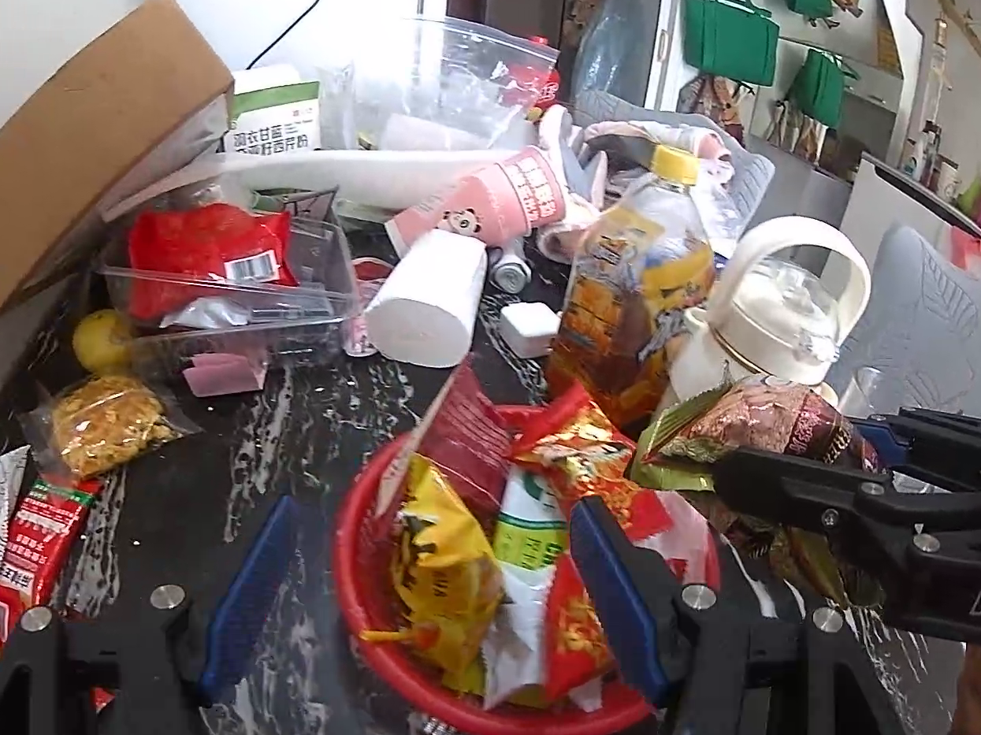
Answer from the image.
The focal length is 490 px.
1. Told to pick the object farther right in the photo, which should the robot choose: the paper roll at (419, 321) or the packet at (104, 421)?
the paper roll
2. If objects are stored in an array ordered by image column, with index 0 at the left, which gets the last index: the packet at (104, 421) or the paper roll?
the paper roll
